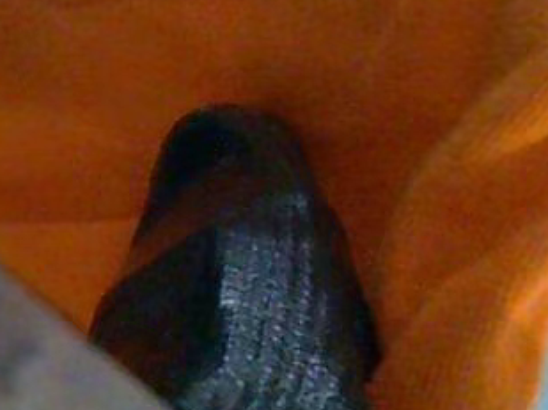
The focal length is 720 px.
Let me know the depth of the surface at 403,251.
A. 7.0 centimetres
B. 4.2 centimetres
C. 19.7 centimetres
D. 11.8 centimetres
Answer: A. 7.0 centimetres
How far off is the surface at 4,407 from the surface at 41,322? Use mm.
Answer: 6 millimetres
